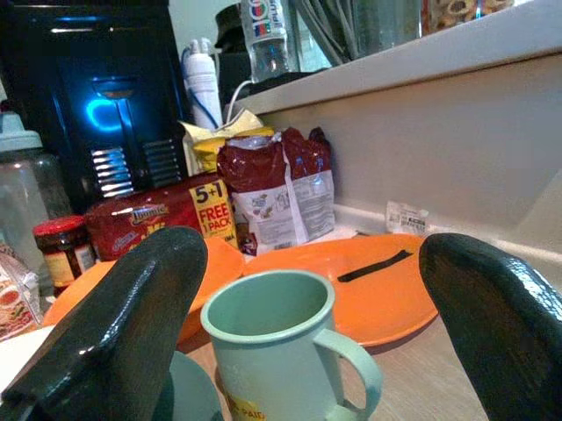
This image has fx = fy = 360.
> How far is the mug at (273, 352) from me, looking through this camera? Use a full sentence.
The distance between the lens and the mug at (273, 352) is 20.0 centimetres.
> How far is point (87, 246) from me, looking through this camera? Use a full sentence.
The distance between the lens and point (87, 246) is 48.1 centimetres.
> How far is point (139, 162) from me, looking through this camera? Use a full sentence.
The distance between the lens and point (139, 162) is 65.0 centimetres.
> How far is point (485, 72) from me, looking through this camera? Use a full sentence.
The distance between the lens and point (485, 72) is 32.4 centimetres.
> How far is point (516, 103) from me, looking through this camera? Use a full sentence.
The distance between the lens and point (516, 103) is 31.0 centimetres.
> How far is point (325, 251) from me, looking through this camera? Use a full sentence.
The distance between the lens and point (325, 251) is 48.2 centimetres.
